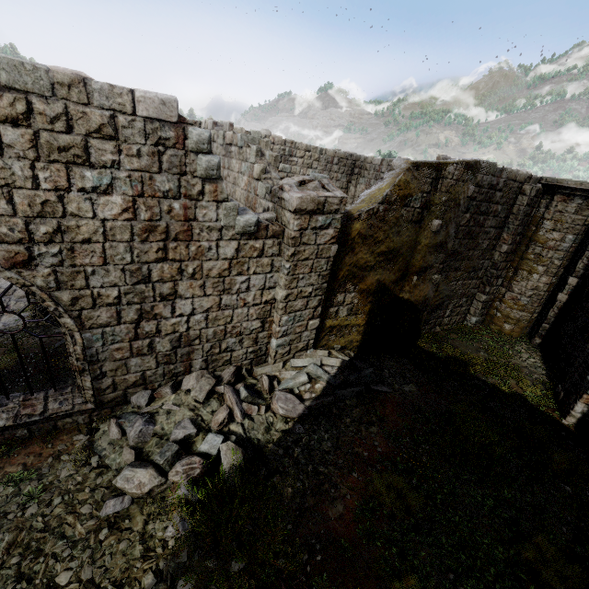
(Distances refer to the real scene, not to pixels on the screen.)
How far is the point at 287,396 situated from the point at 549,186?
11959 mm

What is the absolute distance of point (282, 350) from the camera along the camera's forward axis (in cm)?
799

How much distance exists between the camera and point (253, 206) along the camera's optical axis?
29.3ft

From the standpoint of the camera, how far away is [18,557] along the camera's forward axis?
421cm

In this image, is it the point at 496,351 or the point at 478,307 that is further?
the point at 478,307

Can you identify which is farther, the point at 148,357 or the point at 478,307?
the point at 478,307

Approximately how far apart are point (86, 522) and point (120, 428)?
165 centimetres

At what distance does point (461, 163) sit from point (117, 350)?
33.3 ft

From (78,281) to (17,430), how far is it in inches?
133

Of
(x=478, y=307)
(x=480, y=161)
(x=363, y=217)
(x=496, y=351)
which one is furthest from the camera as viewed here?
(x=478, y=307)

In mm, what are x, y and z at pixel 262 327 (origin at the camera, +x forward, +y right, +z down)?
(7594, -819, 842)

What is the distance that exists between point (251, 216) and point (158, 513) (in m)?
5.55

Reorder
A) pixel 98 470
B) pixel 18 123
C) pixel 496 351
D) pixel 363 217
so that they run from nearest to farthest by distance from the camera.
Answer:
pixel 18 123 → pixel 98 470 → pixel 363 217 → pixel 496 351

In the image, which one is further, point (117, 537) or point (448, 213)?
point (448, 213)

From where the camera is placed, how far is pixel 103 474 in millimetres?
5426

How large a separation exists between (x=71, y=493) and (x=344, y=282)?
7.15 metres

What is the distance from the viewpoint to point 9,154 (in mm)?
4105

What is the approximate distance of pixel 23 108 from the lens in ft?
13.1

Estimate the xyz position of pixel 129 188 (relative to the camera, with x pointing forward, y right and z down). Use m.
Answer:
(4.91, -2.75, -1.77)

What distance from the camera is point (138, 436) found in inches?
228

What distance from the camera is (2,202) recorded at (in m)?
4.28

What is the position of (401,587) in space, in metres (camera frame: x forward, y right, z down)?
(4.31, 1.57, 4.29)

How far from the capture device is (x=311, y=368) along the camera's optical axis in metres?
7.90
